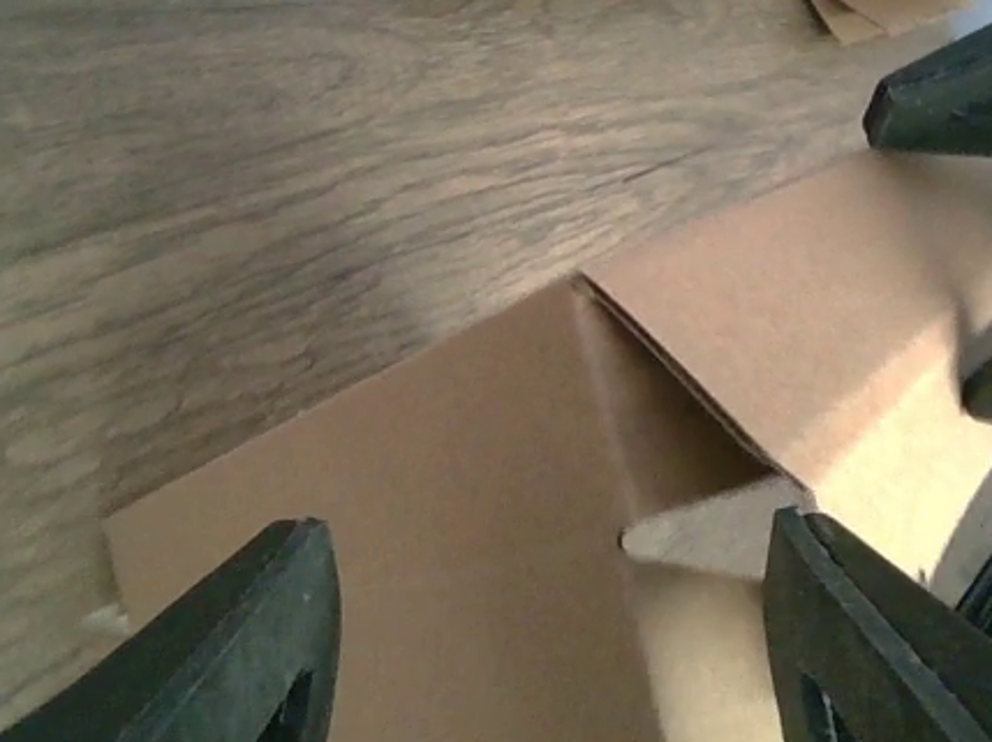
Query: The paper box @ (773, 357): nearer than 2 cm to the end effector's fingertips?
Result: Nope
